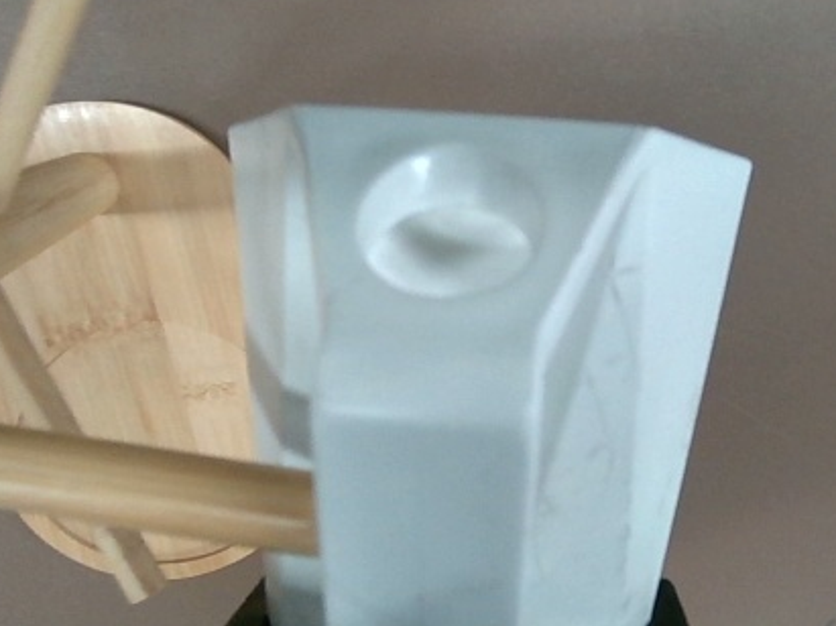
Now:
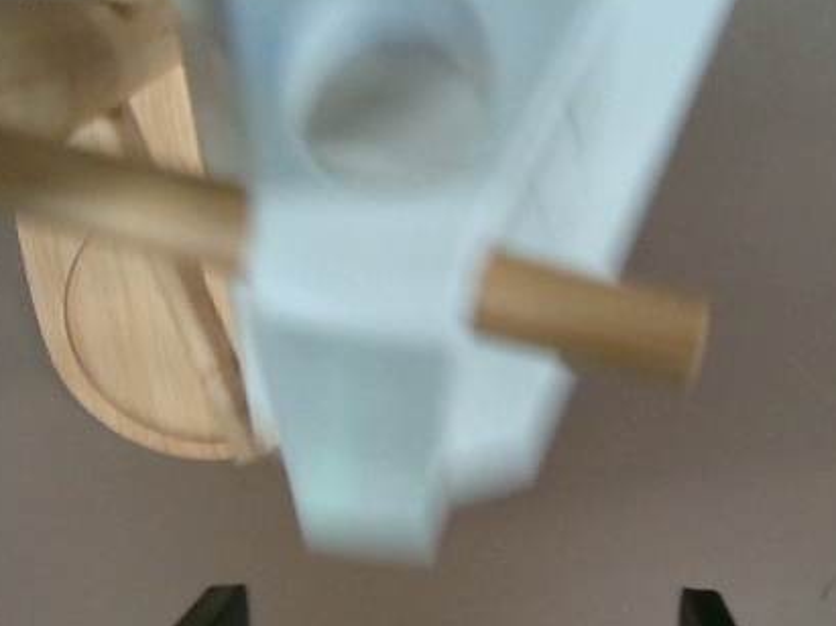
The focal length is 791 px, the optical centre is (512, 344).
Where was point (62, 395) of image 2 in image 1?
[27, 534]
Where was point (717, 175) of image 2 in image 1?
hidden
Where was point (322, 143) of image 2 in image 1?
moved
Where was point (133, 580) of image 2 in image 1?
out of view
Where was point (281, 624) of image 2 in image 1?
out of view
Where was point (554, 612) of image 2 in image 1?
out of view
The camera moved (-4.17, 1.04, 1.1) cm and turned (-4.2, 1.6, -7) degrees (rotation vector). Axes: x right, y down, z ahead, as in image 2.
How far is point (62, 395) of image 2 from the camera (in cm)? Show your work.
Same point in image 1: (27, 534)
Lens distortion: small
Corrected for the turn = (27, 534) rotated by (4.2, -1.6, 7) degrees = (-14, 415)
Shift in x = -14 - 62 = -76 px
Pixels from centre = -14 - 512 = -526 px
Depth = (focal length * move right - pixels from centre * move ahead) / shift = (791 * (-4.17) - (-526) * 1.1) / (-76) = (-3298.47 - (-578.6)) / (-76) = -2719.87 / (-76) = 35.8 cm
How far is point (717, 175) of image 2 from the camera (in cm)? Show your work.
Same point in image 1: hidden, so can't triangulate
Depth by eye: about 38.6 cm
